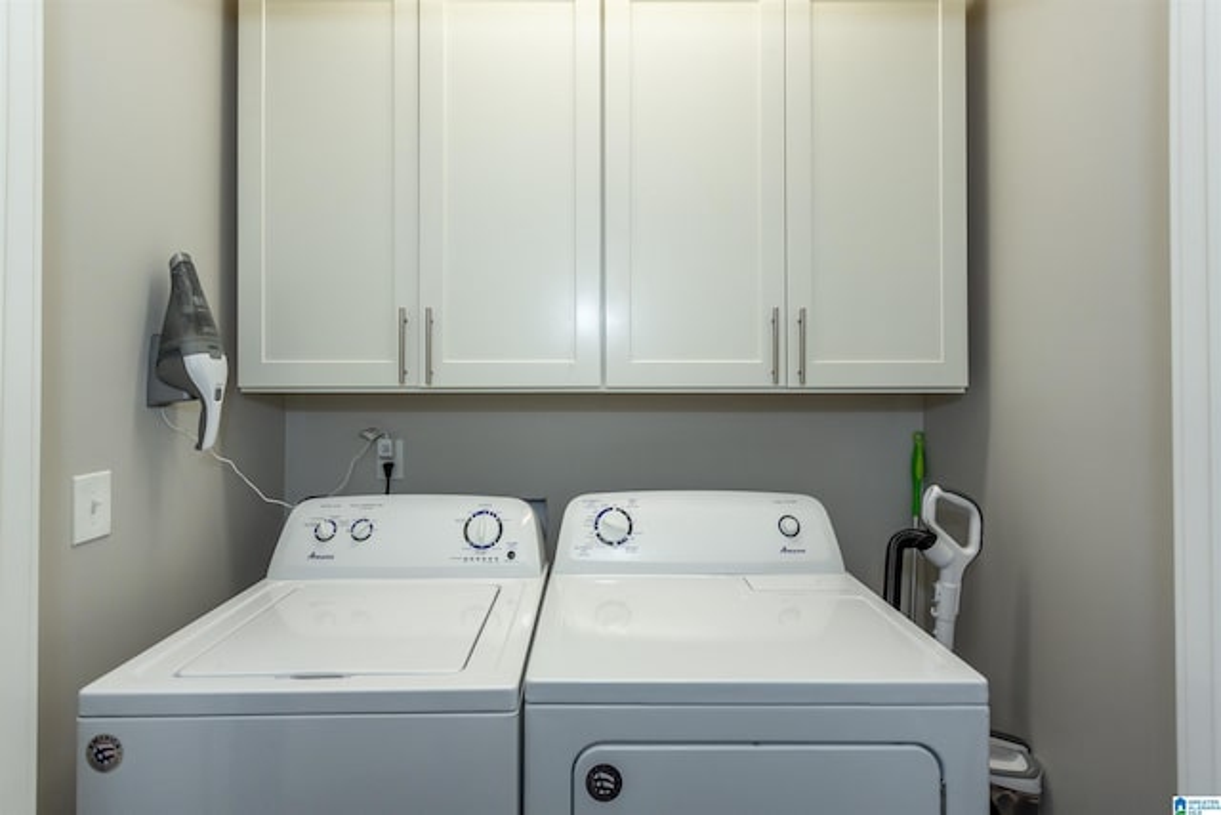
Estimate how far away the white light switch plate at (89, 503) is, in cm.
106.2
